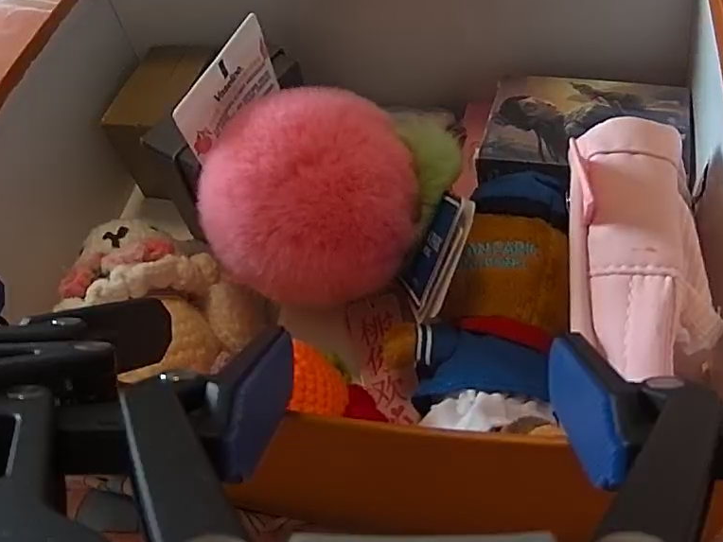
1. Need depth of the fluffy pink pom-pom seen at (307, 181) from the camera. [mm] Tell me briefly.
The fluffy pink pom-pom seen at (307, 181) is at a depth of 229 millimeters.
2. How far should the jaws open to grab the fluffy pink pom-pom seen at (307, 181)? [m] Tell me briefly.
For the fluffy pink pom-pom seen at (307, 181), the width is 0.079 meters.
